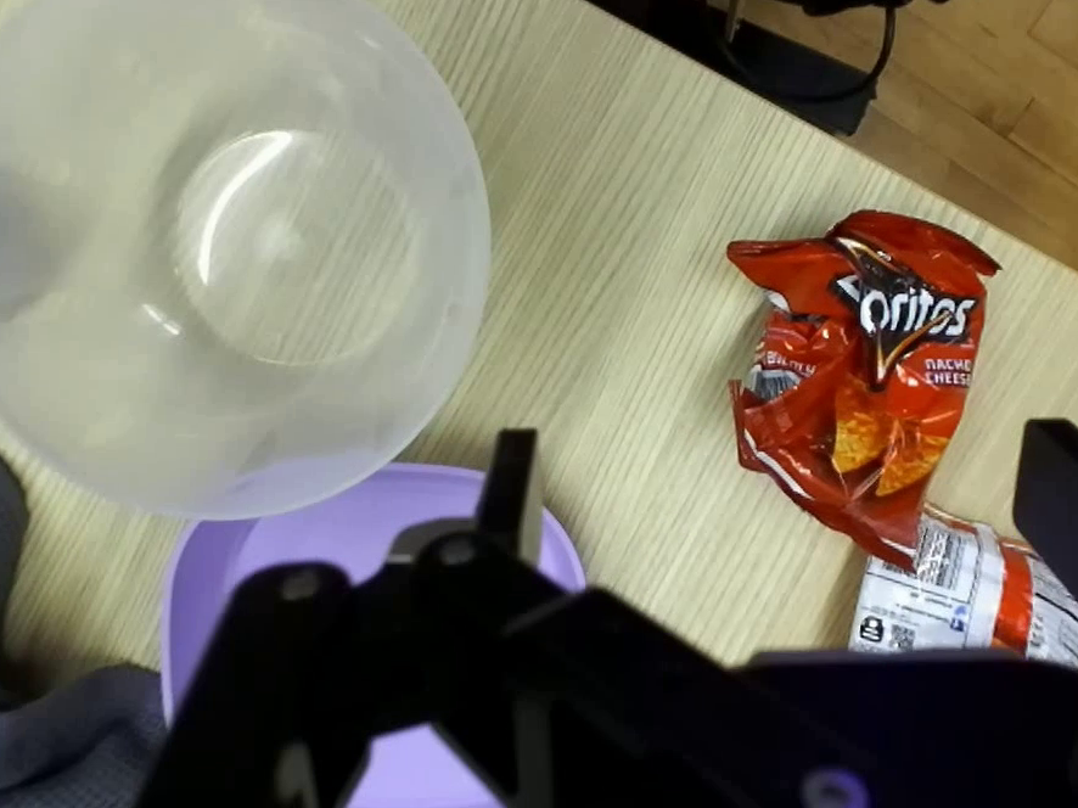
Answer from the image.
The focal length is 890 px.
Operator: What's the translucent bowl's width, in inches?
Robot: 8 inches
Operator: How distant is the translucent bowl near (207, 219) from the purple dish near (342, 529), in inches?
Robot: 6 inches
